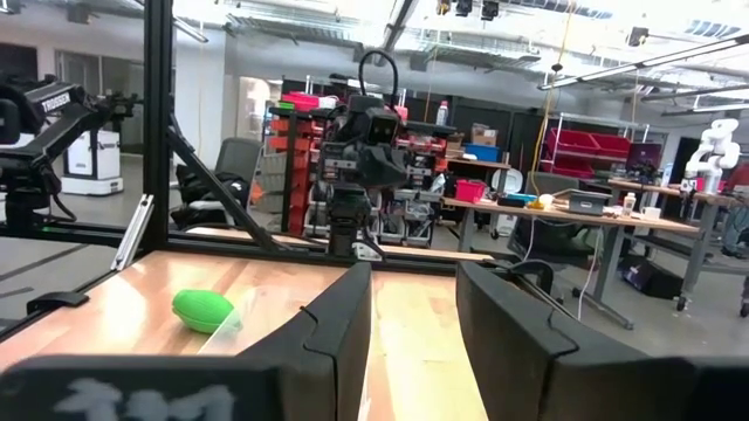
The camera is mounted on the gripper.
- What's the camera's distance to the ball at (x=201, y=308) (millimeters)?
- 454 millimeters
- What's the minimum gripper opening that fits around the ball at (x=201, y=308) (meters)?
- 0.049 meters
